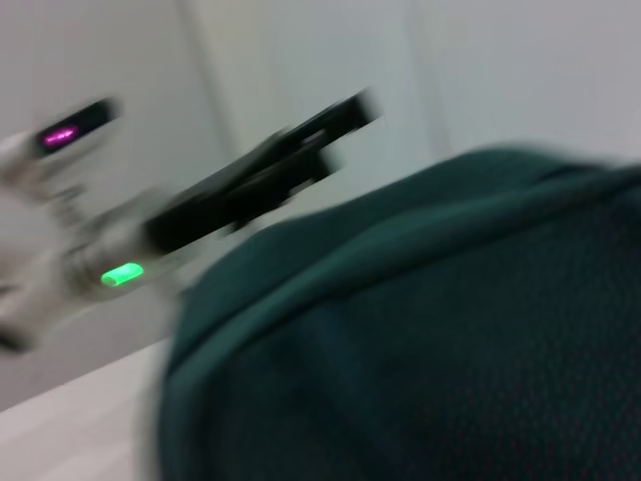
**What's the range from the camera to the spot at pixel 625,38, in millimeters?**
~475 mm.

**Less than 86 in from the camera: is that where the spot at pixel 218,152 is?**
Yes.

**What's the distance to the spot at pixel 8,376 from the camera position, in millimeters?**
~1238 mm.

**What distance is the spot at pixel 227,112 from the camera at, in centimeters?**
~121.4 cm.

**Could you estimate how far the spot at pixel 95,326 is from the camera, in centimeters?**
~128.6 cm.

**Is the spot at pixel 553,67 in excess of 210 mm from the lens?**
Yes.

